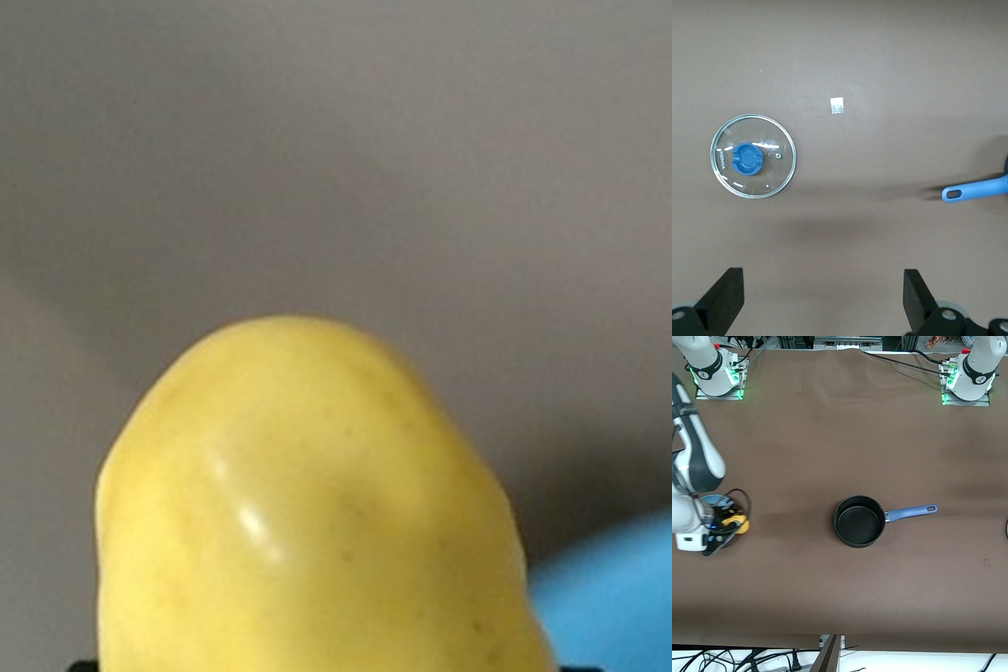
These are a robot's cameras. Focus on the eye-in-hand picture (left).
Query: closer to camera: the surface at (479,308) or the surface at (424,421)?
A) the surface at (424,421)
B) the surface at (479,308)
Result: A
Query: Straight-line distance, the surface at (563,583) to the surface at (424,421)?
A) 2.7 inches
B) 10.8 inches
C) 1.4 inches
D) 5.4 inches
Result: D
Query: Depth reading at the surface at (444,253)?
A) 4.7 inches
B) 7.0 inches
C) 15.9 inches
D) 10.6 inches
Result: D
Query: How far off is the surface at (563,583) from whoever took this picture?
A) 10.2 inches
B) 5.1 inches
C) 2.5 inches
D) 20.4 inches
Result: A
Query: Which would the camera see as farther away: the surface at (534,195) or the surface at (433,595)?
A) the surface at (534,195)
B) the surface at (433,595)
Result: A
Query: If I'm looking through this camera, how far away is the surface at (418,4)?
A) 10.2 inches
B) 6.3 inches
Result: A
